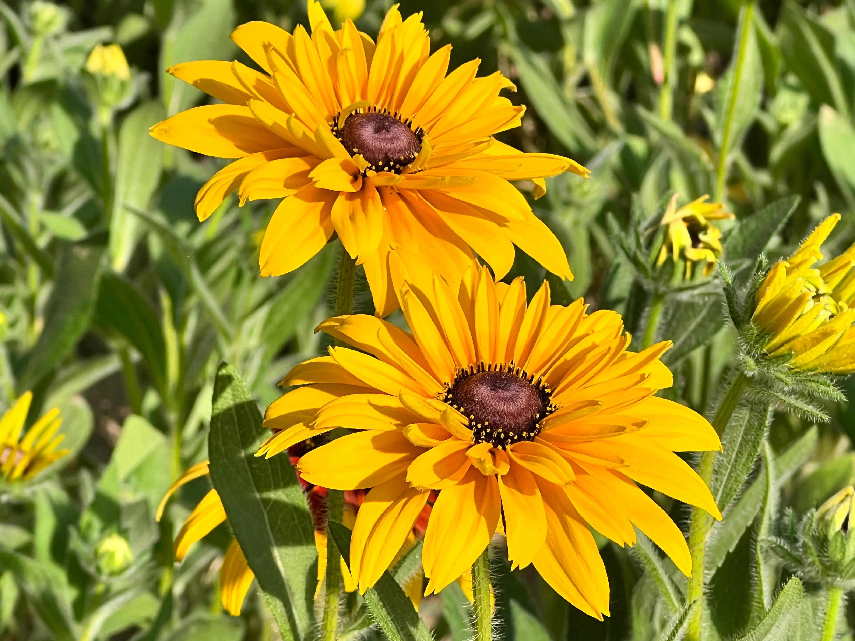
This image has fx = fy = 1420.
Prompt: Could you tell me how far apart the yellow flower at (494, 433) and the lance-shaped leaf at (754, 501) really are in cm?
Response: 11.4 cm

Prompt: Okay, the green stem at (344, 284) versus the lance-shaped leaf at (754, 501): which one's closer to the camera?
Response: the green stem

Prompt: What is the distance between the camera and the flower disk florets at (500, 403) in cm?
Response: 28.9 cm

